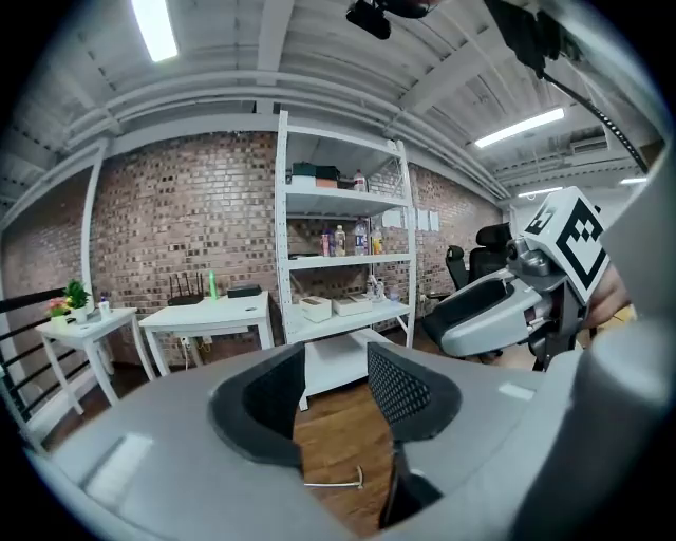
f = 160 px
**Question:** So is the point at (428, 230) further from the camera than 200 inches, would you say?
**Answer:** No

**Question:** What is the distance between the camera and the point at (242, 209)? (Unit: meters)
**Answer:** I'd say 1.232 meters.

